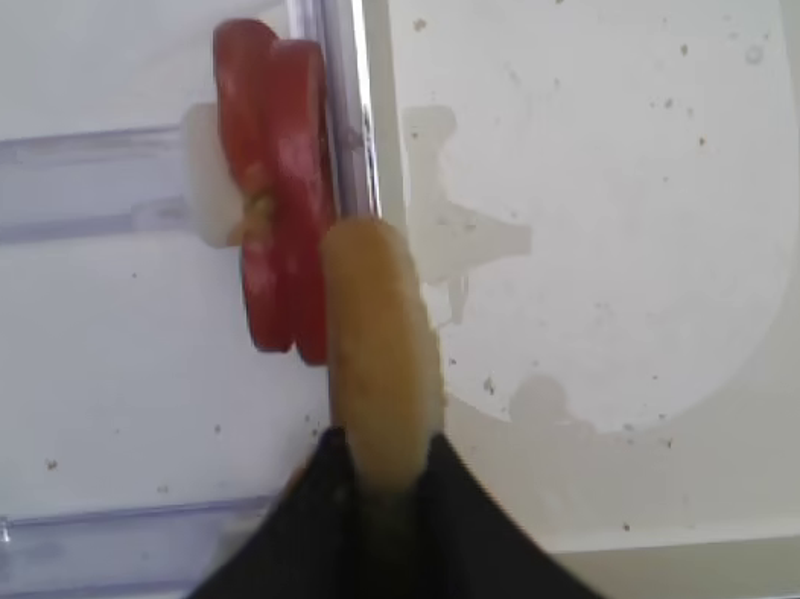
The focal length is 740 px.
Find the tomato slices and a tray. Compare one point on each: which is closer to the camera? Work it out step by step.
Tomato slices: at (273, 271), depth ≈ 20.2 cm
Tray: at (621, 482), depth ≈ 27.5 cm
Compare the depths: 20.2 < 27.5
Closer: tomato slices
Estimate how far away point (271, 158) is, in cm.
19.4
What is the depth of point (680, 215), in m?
0.253
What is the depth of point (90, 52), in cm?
24.8
